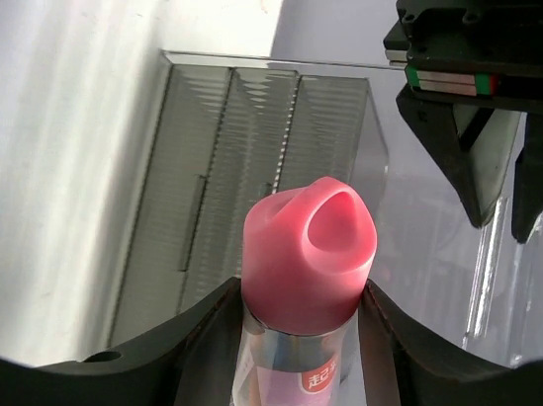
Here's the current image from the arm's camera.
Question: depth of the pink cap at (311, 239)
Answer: Approximately 0.113 m.

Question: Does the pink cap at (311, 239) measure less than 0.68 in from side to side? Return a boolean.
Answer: False

